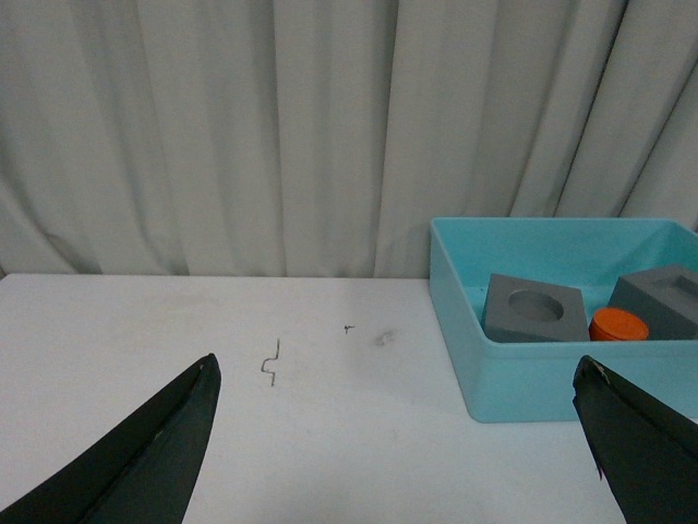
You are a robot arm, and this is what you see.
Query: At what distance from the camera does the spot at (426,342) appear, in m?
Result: 0.50m.
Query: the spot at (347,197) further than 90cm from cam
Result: No.
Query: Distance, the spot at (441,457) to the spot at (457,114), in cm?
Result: 34cm.
